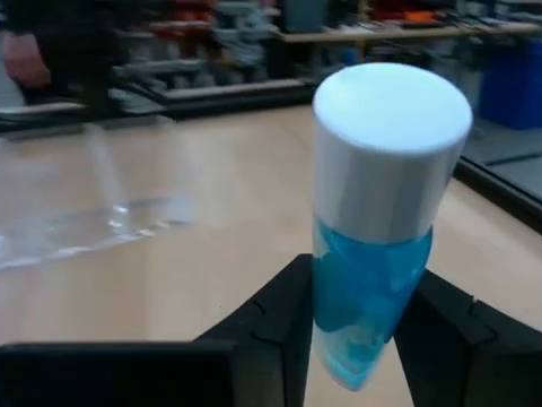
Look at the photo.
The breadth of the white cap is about 2.2 cm.
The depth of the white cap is 5.5 cm.
